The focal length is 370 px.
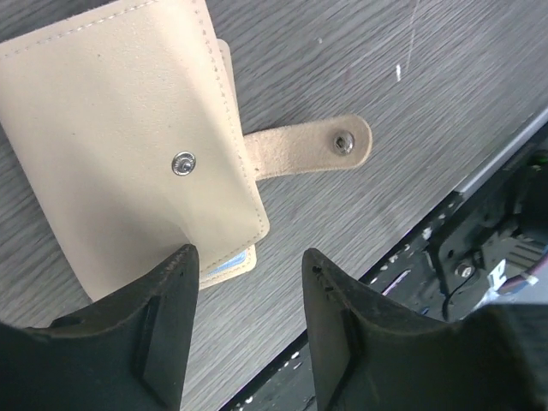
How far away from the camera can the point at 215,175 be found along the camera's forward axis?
0.136 metres

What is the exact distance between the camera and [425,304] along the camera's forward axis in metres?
0.272

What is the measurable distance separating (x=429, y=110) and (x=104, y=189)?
0.601 feet

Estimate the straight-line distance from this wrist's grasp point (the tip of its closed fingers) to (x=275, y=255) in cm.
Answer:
4.2

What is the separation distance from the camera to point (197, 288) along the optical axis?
13.7 centimetres

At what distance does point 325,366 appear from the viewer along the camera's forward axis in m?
0.093

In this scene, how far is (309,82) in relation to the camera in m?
0.170

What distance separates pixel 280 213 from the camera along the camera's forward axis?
183mm

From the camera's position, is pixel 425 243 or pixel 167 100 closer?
pixel 167 100

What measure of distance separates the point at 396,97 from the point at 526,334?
18.6 cm

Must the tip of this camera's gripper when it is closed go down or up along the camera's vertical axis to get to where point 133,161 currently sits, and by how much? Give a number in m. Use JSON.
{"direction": "up", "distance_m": 0.033}

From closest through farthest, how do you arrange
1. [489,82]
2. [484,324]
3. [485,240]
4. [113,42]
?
[484,324], [113,42], [489,82], [485,240]

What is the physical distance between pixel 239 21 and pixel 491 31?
0.551ft

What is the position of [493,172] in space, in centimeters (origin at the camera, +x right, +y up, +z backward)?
(15.8, 2.4, -27.3)

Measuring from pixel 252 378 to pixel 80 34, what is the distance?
0.184 meters

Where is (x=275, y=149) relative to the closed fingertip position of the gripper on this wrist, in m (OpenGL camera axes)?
(0.011, 0.042, -0.007)

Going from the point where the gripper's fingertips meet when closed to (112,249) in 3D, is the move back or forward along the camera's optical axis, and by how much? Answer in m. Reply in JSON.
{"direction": "back", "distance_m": 0.021}

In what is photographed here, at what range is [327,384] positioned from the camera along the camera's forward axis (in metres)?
0.090

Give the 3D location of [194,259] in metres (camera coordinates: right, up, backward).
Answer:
(-0.029, -0.020, -0.131)

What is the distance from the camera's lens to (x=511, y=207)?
26.9 centimetres

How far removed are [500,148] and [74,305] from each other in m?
0.284

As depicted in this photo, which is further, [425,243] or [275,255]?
[425,243]

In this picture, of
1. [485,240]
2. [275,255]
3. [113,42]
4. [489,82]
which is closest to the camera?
[113,42]

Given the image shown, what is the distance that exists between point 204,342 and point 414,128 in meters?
0.164

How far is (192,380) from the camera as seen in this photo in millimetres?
184

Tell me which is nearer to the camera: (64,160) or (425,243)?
(64,160)

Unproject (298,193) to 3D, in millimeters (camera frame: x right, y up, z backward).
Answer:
(12, 6, -185)
